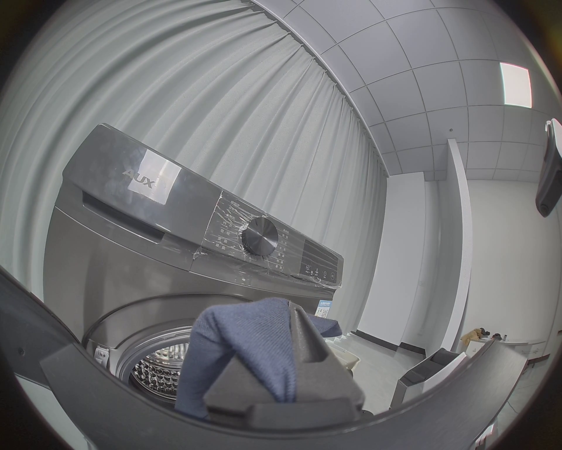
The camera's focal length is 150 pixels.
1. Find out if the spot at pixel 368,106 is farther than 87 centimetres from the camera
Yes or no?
yes
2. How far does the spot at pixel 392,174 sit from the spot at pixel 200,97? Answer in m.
3.328 metres
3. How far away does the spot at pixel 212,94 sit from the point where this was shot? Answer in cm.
62.7 centimetres
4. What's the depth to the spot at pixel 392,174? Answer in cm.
254.2 centimetres
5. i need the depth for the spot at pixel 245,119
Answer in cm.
78.6 centimetres
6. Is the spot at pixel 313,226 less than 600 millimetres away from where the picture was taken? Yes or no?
no
